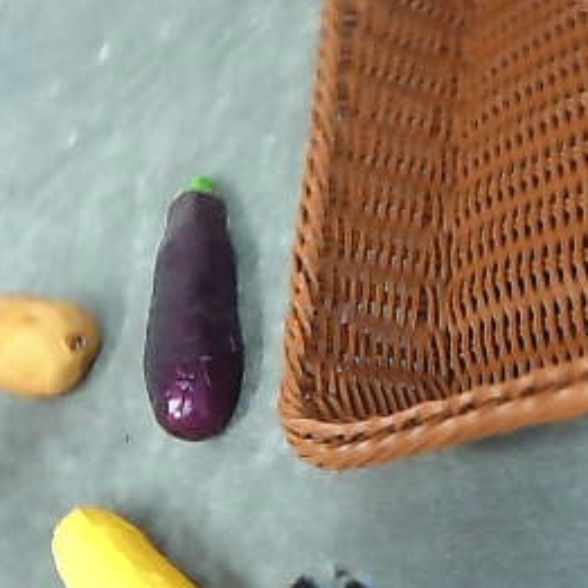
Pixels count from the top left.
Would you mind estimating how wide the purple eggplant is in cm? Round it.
4 centimeters
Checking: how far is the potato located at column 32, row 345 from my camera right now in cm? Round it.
54 centimeters
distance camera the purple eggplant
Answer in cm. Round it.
45 centimeters
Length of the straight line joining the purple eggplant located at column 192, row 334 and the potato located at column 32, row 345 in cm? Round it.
13 centimeters
